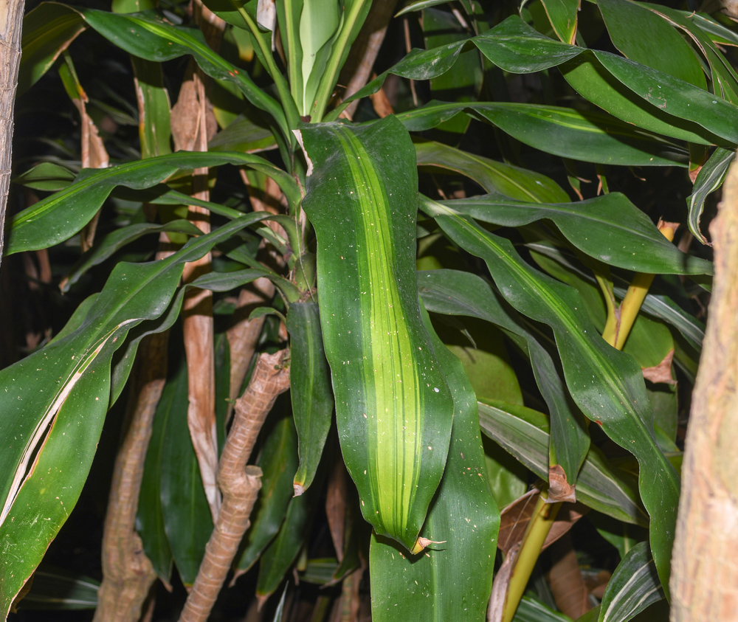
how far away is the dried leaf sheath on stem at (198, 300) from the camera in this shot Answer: about 656 millimeters
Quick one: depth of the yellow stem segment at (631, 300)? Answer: about 593 millimeters
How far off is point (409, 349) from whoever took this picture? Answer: about 374 millimeters
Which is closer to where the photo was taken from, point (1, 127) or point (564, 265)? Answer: point (1, 127)
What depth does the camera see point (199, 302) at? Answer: about 659 millimeters
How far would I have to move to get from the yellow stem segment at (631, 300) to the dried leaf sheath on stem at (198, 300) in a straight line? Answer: about 399 millimeters
